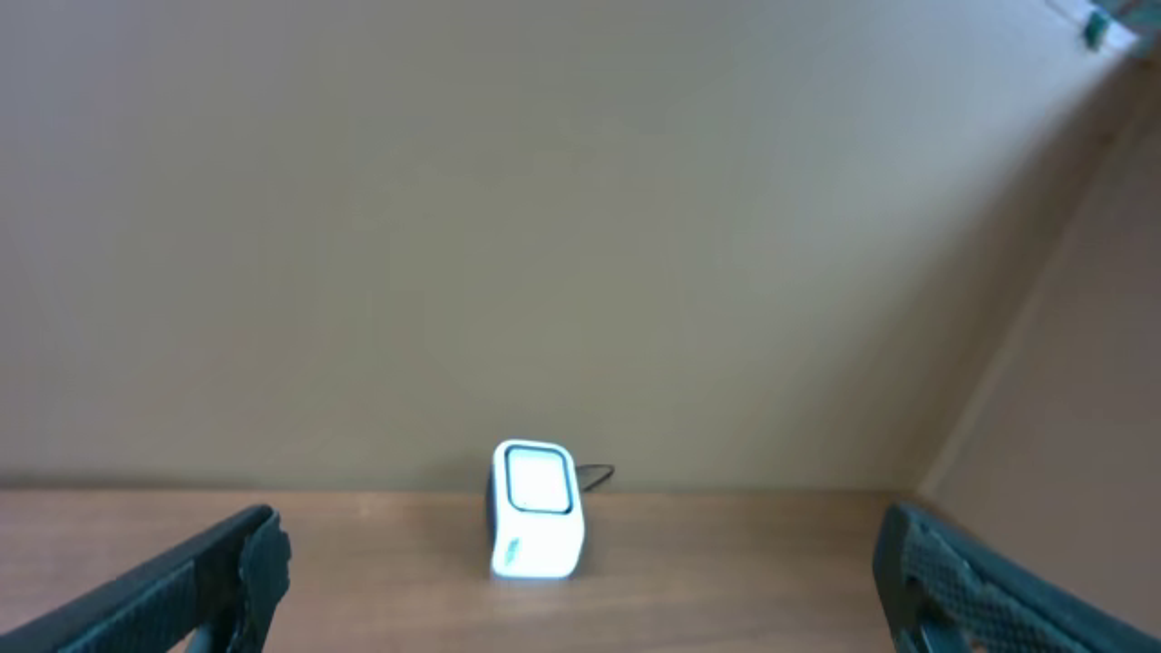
At full length, the white barcode scanner at pixel (534, 492) measures close to 5.4 in.
As far as I can tell, the white barcode scanner at pixel (534, 492) is 23.6 in from the camera.
In reality, the white barcode scanner at pixel (534, 492) is 3.8 in wide.
